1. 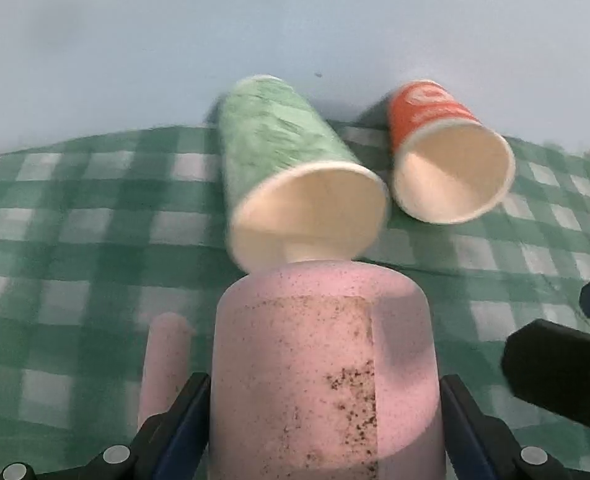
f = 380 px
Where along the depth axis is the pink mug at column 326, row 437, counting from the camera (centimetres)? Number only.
7.3

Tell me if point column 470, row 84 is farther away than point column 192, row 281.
Yes

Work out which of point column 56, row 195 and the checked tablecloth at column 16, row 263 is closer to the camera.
checked tablecloth at column 16, row 263

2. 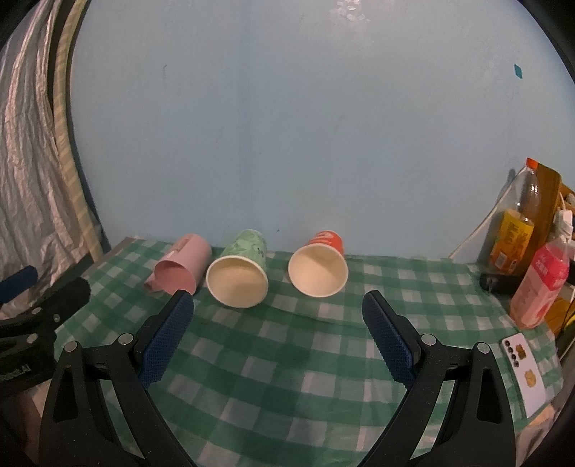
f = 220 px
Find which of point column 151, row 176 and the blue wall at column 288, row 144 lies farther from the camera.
point column 151, row 176

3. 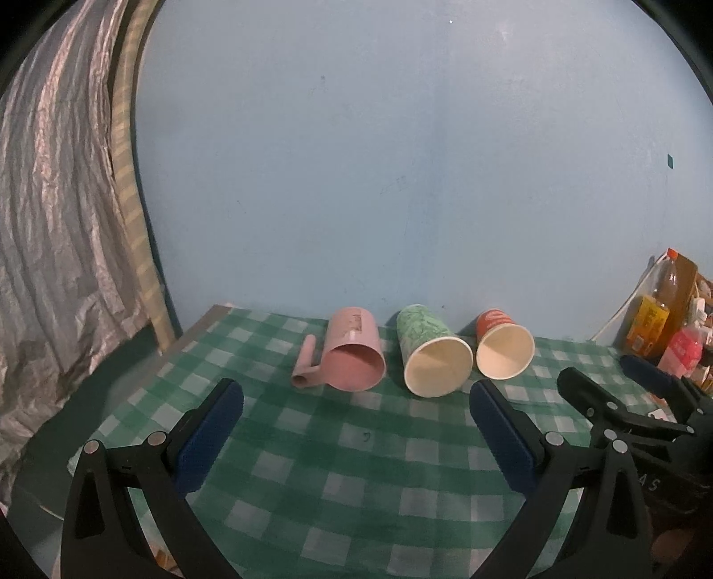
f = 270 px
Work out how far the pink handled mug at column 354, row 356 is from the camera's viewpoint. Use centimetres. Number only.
34.6

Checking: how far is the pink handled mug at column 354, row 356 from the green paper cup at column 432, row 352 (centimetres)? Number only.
10.6

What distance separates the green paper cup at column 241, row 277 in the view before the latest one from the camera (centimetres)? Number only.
33.8

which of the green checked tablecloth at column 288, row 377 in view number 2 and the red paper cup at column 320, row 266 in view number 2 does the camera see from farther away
red paper cup

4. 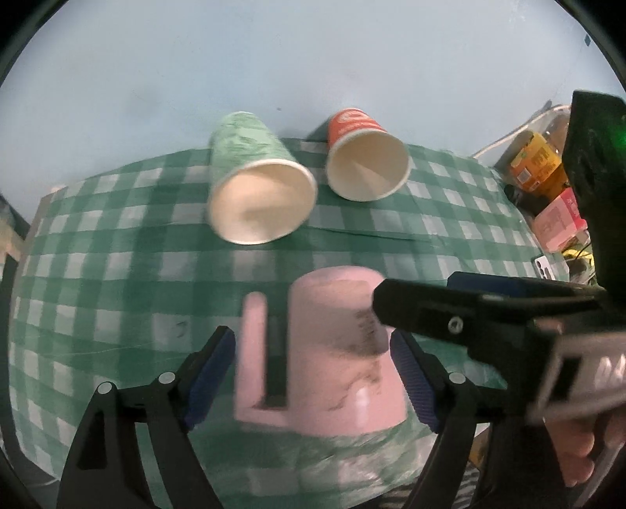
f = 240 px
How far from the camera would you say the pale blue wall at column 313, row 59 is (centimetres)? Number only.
19.0

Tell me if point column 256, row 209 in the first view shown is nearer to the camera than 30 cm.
Yes

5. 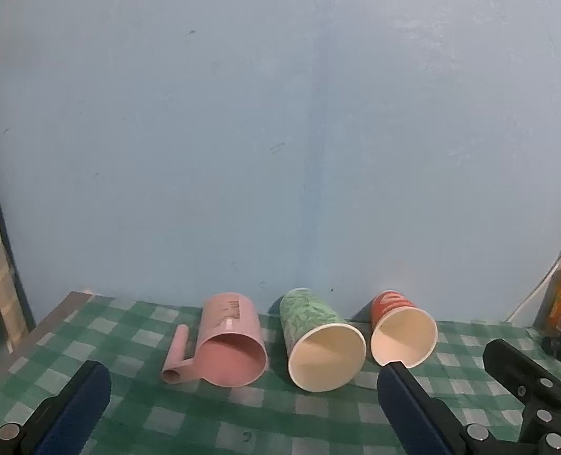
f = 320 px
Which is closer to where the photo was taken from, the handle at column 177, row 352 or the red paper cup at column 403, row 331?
handle

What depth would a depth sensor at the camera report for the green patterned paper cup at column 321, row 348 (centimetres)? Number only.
36.2

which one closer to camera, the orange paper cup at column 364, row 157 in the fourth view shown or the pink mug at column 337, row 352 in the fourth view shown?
pink mug

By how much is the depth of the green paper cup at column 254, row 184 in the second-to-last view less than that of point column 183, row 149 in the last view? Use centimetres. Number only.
18.3

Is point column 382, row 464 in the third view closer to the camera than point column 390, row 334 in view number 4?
No

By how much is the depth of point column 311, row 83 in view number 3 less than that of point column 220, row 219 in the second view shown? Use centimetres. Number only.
12.9

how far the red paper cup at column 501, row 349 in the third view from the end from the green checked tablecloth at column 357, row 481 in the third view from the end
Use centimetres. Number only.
30.2

